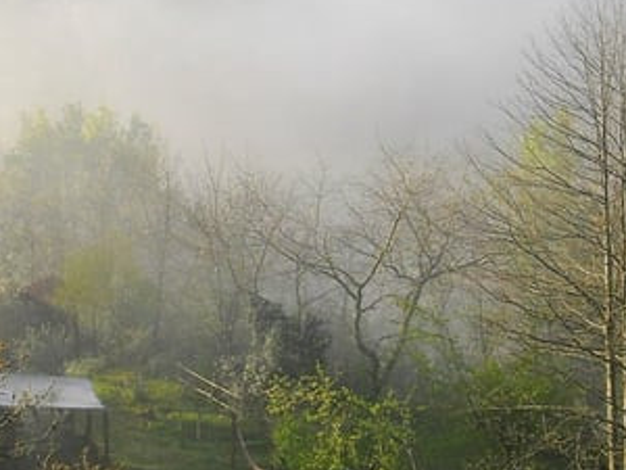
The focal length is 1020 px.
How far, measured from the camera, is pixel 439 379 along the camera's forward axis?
21.9 meters

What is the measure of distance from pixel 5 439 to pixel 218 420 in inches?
283

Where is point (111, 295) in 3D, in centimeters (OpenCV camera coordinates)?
(-600, 179, 3141)

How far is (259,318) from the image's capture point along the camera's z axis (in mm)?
27423

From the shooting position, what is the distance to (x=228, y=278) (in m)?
34.7

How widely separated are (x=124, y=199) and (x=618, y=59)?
22.8m

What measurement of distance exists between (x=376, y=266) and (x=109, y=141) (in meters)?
15.3

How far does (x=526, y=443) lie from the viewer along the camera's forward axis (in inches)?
752

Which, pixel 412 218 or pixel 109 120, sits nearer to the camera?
pixel 412 218

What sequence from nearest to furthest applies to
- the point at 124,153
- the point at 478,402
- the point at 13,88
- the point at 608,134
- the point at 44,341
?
1. the point at 608,134
2. the point at 478,402
3. the point at 44,341
4. the point at 124,153
5. the point at 13,88

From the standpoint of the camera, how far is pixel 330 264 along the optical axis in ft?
82.8

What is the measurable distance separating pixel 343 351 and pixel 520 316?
12676mm

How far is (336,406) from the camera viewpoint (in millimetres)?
19229

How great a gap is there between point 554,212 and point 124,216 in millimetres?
21433

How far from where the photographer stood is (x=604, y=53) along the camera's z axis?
1619cm

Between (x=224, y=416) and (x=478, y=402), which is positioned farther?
(x=224, y=416)

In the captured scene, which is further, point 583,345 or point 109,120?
point 109,120

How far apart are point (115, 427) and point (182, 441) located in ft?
5.78

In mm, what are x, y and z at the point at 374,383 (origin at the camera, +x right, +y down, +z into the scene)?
(1482, 3491, 24412)

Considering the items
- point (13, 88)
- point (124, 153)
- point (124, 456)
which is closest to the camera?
point (124, 456)

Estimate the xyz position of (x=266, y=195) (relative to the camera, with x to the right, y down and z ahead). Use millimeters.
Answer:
(-1465, -1283, 32829)

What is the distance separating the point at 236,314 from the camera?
100 ft

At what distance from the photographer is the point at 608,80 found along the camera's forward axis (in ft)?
53.2
